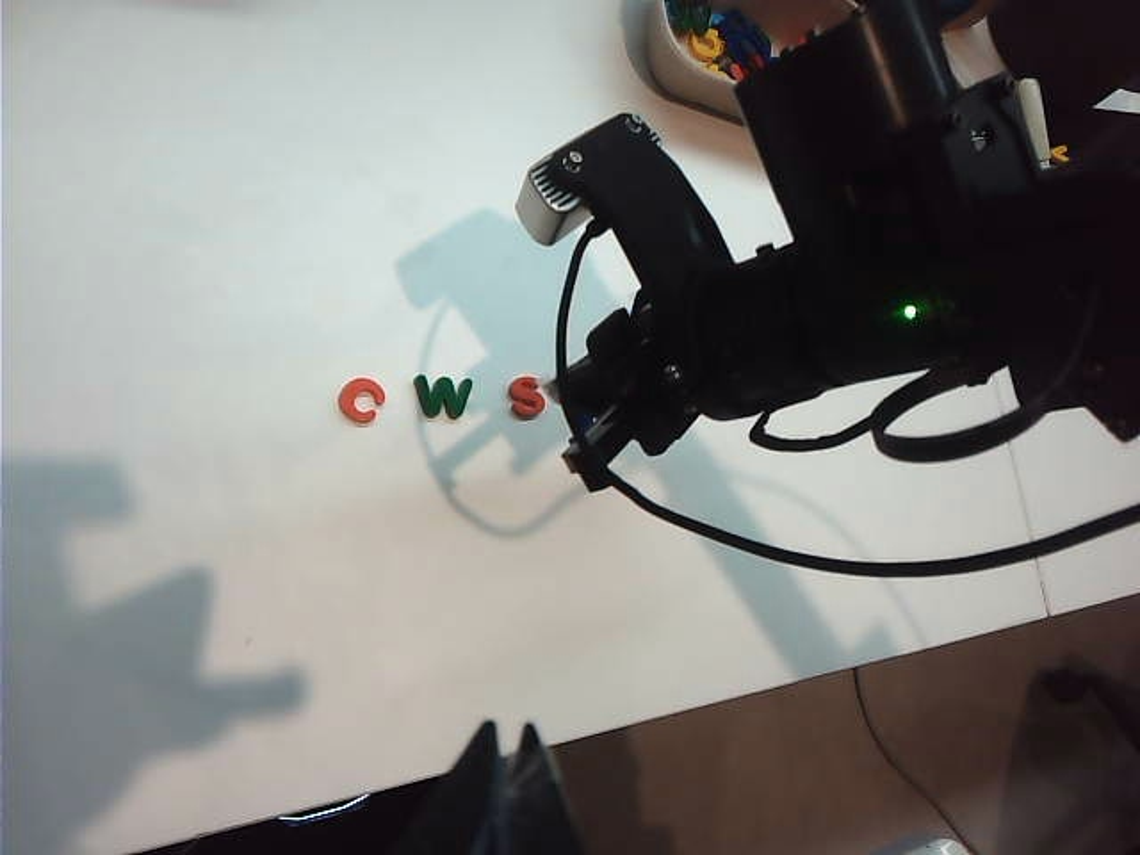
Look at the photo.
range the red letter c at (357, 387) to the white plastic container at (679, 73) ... 30.4 cm
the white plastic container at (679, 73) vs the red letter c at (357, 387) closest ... The red letter c
